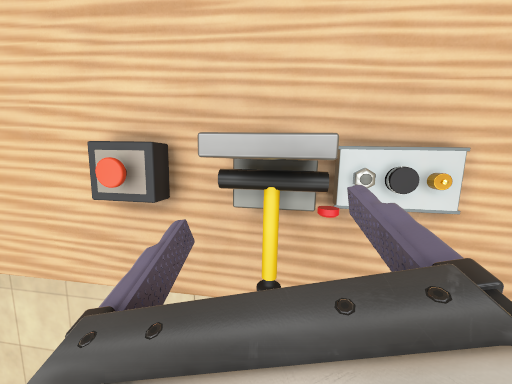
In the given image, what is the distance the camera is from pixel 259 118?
40.5 cm

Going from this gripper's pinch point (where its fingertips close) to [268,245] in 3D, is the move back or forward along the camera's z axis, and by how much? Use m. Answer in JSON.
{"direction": "forward", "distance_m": 0.148}

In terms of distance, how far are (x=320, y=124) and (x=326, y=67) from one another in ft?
0.31

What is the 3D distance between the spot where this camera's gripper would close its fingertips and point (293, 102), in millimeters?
305

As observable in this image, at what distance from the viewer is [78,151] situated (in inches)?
18.37

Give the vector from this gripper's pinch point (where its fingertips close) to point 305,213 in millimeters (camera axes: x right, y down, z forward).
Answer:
(87, 24, 266)

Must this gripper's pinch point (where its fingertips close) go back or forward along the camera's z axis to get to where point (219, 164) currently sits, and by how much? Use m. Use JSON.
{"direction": "forward", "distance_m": 0.276}

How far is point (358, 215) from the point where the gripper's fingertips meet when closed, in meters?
0.06

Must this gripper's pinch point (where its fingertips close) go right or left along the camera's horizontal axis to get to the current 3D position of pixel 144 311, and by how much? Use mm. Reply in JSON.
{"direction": "left", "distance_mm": 40}

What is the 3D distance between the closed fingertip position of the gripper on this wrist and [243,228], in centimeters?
29.5

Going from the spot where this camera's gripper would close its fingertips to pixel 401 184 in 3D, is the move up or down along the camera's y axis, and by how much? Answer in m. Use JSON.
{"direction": "up", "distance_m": 0.028}

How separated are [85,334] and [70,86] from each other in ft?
1.86

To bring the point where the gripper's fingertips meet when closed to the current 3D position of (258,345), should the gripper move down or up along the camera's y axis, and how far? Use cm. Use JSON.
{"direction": "down", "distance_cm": 1.8}

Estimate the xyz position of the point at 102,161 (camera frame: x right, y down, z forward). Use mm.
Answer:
(-258, -51, 370)

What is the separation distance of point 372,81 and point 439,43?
11.0 centimetres

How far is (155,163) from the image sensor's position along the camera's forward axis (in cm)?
39.5

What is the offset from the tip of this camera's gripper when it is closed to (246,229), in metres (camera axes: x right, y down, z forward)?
(-0.026, 0.058, 0.287)

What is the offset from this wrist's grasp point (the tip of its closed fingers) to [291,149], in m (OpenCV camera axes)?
(0.023, -0.052, 0.030)

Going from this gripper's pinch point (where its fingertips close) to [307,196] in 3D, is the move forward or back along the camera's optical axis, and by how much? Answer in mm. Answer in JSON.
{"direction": "forward", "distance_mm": 182}

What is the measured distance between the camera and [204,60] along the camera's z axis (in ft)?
1.33
